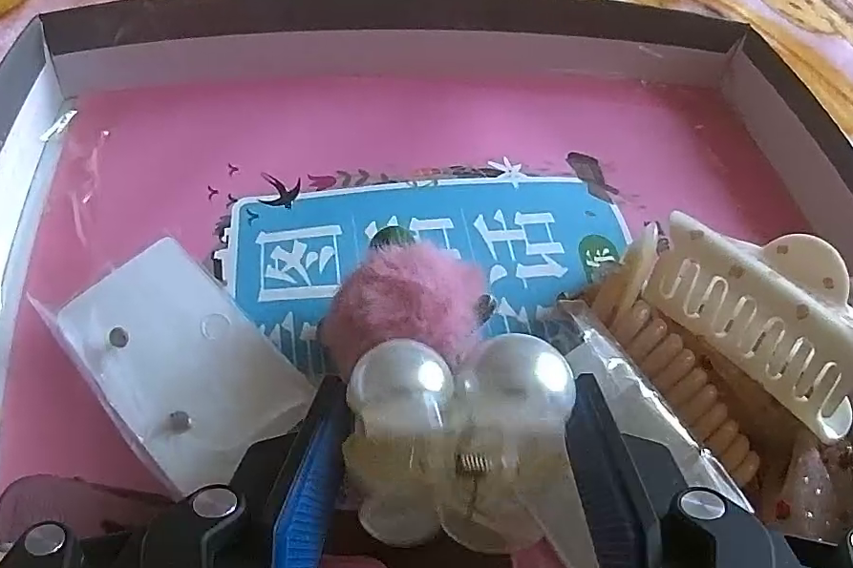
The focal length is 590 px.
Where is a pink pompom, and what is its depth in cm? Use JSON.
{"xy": [415, 291], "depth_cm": 12.1}
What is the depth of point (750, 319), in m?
0.14
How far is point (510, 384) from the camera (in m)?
0.10
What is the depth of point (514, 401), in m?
0.10
